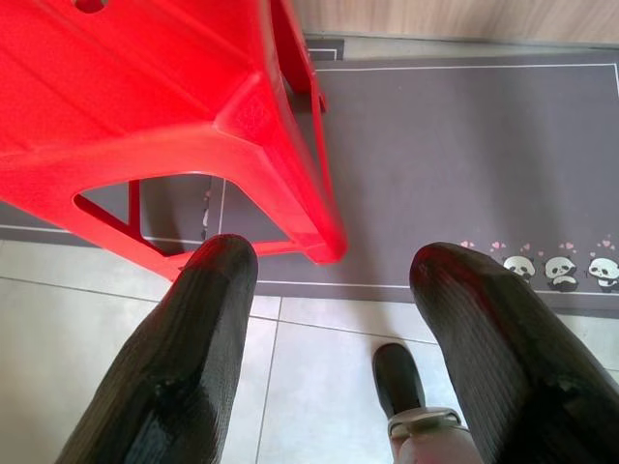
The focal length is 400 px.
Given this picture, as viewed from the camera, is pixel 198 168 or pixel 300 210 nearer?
pixel 198 168

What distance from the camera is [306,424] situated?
2.104ft

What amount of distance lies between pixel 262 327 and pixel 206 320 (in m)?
0.636

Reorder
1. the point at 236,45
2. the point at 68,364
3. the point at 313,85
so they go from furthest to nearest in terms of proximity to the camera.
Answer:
1. the point at 68,364
2. the point at 313,85
3. the point at 236,45

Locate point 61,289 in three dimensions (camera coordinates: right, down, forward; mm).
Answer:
(-475, 110, 738)

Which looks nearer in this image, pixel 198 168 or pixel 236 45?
pixel 236 45

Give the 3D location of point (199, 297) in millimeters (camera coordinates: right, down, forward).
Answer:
(-19, 11, 68)

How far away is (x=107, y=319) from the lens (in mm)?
719

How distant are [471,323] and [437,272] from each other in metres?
0.017

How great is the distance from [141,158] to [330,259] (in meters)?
0.412

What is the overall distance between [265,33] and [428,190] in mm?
468

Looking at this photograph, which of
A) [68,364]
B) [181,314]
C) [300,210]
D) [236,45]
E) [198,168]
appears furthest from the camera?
[68,364]

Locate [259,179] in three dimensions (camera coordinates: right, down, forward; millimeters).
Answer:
(-48, -47, 353)

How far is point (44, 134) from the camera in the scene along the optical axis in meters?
0.276

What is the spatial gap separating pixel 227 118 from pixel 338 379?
51.0 cm

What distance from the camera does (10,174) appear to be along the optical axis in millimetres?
302

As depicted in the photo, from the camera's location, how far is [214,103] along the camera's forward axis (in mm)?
264

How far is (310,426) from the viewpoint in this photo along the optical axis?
64.0 centimetres

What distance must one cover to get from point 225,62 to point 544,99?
0.656 meters

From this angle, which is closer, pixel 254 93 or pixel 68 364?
pixel 254 93

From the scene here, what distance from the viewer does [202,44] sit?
0.272 m

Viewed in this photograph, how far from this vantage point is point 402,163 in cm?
70.2

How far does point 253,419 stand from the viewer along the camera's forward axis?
65.0 cm
